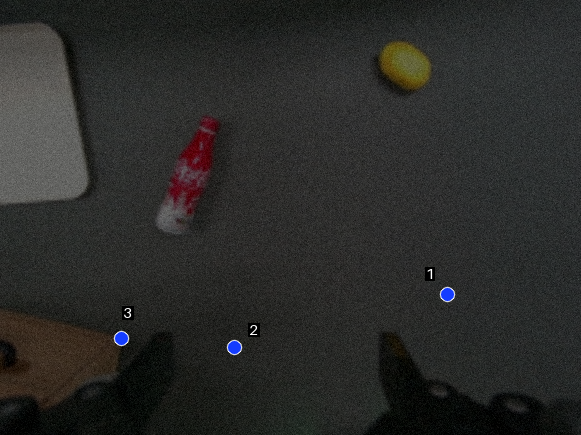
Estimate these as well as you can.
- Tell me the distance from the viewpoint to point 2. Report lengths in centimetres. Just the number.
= 63.9
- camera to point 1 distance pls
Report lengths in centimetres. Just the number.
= 62.8
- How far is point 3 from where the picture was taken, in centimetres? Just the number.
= 63.2
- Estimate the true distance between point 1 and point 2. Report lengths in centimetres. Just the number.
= 39.8
